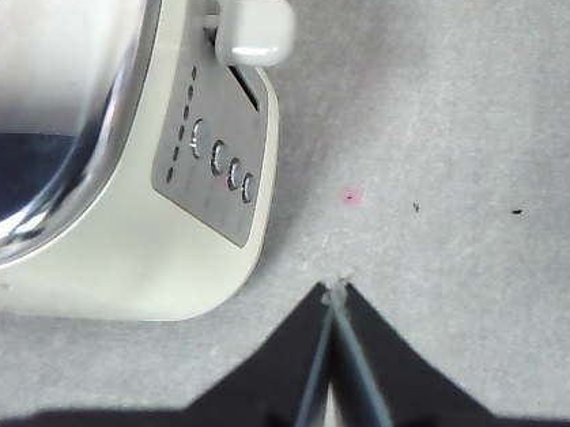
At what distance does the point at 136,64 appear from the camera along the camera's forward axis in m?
0.18

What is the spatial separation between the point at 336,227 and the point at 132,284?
13.3 cm

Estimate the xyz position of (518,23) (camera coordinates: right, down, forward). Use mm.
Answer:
(137, -111, 344)

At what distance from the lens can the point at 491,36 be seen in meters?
0.35

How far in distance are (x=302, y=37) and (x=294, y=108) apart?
48 mm

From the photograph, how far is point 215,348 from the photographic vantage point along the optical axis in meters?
0.34

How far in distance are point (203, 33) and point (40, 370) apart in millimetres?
229

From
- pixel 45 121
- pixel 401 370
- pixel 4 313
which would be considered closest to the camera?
pixel 401 370

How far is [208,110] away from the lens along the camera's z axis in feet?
0.77

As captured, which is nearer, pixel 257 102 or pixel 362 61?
pixel 257 102

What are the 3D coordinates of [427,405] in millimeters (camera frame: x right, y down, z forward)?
(19, 26, 82)

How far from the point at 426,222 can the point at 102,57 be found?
203mm

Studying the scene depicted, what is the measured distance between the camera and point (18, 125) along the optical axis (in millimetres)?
178

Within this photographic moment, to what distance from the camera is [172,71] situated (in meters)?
0.20

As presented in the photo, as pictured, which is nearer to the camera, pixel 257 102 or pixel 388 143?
pixel 257 102

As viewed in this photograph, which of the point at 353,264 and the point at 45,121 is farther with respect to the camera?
the point at 353,264

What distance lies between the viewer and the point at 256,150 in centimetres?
29.4

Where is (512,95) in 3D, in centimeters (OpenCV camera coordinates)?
(12.9, -6.7, 33.5)

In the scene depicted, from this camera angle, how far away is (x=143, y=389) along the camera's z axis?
13.50 inches

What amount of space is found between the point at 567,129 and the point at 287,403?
0.29 m

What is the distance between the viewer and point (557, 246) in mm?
310

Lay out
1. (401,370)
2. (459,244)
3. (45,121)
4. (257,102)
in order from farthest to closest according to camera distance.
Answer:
(459,244) → (257,102) → (45,121) → (401,370)

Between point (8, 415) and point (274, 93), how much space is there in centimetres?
22.7
